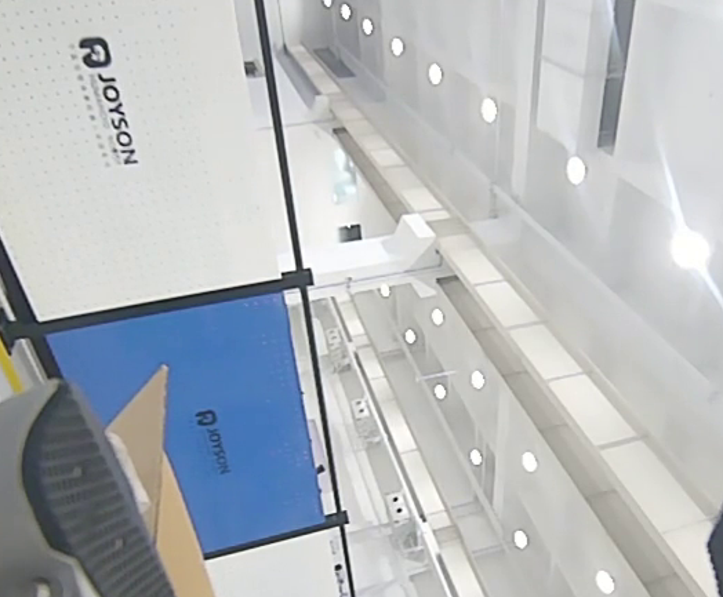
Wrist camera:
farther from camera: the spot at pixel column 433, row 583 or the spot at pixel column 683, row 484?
the spot at pixel column 433, row 583
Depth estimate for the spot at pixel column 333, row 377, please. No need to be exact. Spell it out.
twenty-nine feet
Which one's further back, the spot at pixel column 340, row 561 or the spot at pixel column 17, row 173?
the spot at pixel column 340, row 561
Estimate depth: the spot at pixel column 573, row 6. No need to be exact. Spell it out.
twenty-three feet
